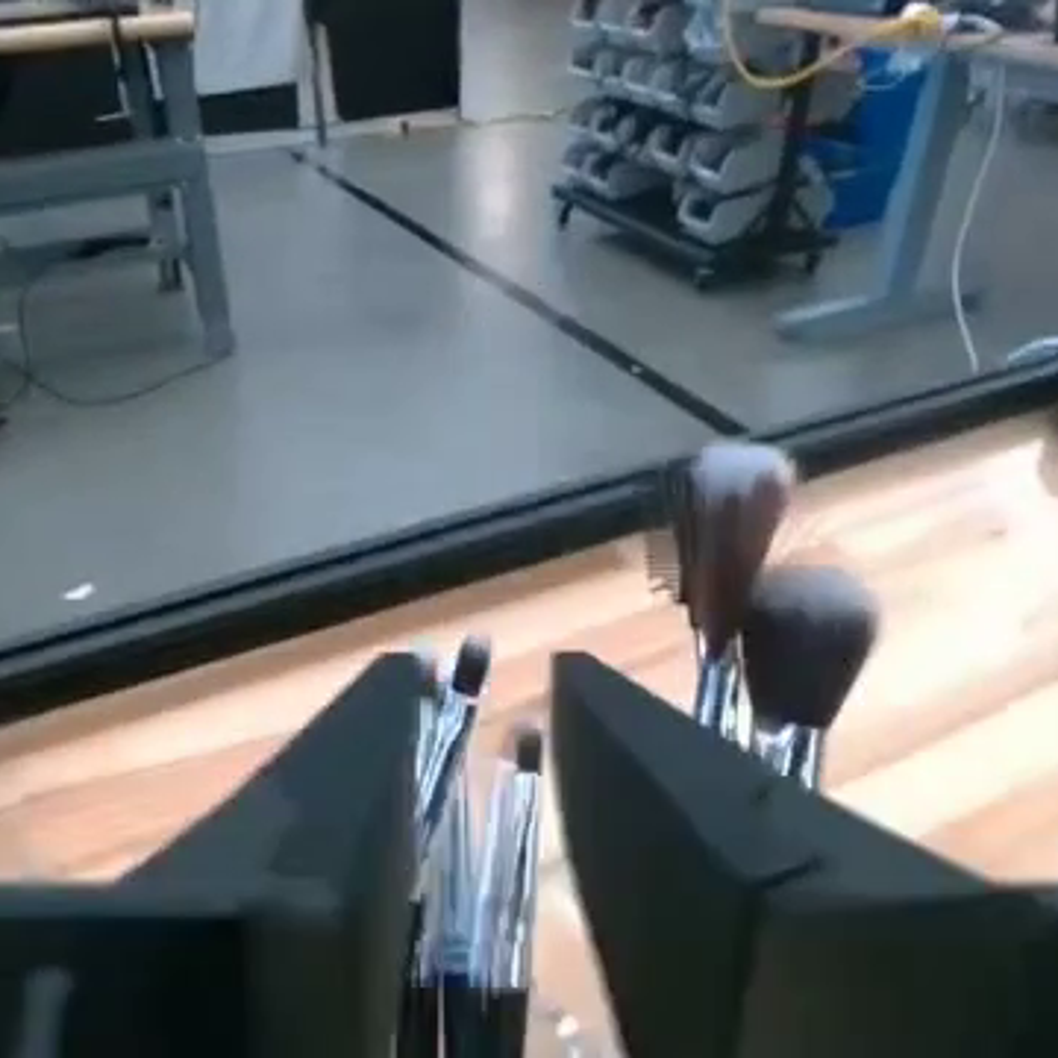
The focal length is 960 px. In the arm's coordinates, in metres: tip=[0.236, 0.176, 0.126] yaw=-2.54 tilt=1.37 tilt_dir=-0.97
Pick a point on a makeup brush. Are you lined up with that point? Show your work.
Makeup brush: at (812, 627)
Spot straight below the gripper: (467, 1015)
Error right in the picture ≈ 0.057 m
Error up in the picture ≈ 0.042 m
Picture right, in the arm's axes = (cos(yaw), sin(yaw)) = (cos(-2.54), sin(-2.54)) = (-0.824, -0.566)
Picture up, in the arm's axes = (-sin(yaw), cos(yaw)) = (0.566, -0.824)
Move = error right · picture right + error up · picture up = 0.057 · (-0.824, -0.566) + 0.042 · (0.566, -0.824) = (-0.023, -0.067) m
New position = tip + move = (0.236, 0.176) + (-0.023, -0.067) = (0.213, 0.109) m
Distance to move = √((-0.023)² + (-0.067)²) = 0.071 m
Lined up (within 0.02 m)? 0.071 ≥ 0.02, so no
